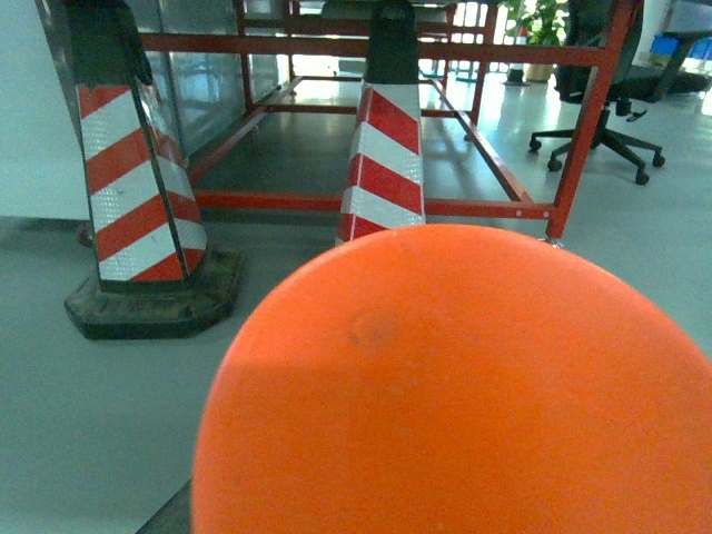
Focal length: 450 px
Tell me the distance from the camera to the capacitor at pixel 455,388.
approx. 7.1 cm
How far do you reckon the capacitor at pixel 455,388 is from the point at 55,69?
approx. 134.6 cm
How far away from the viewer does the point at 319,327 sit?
approx. 8.3 cm
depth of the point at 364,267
approx. 9.1 cm
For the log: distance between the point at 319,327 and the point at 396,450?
approx. 2.6 cm
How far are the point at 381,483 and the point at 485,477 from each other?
approx. 1.5 cm
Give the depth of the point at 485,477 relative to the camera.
approx. 6.4 cm
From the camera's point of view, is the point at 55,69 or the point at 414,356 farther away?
the point at 55,69
